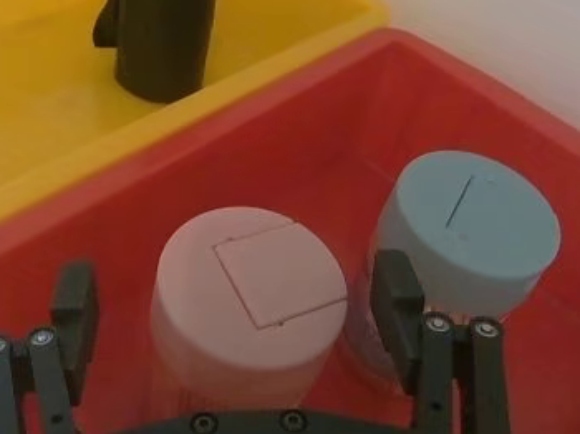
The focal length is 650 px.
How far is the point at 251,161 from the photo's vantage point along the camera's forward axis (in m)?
0.231

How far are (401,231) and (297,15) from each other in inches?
5.86

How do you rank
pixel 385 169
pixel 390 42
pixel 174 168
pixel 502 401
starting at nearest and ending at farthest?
1. pixel 502 401
2. pixel 174 168
3. pixel 390 42
4. pixel 385 169

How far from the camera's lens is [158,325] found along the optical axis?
15.6 centimetres

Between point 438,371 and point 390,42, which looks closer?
point 438,371

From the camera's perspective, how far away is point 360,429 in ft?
0.387

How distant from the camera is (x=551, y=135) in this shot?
0.801ft

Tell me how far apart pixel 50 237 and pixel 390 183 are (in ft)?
0.539

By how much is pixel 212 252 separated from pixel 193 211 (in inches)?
2.60

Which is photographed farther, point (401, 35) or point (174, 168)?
point (401, 35)

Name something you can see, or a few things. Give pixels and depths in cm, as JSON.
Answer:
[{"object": "pink jar", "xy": [247, 303], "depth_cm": 15.4}, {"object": "grey-blue jar", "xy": [463, 242], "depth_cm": 17.8}]

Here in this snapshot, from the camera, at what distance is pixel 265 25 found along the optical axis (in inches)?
12.22

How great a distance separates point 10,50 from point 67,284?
0.659 ft

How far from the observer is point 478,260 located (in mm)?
176

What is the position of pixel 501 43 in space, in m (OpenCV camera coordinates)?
(0.094, -0.078, 0.299)

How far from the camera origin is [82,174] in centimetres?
18.5

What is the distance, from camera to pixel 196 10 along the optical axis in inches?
10.41

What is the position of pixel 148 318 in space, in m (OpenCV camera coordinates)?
(-0.050, 0.036, 0.231)
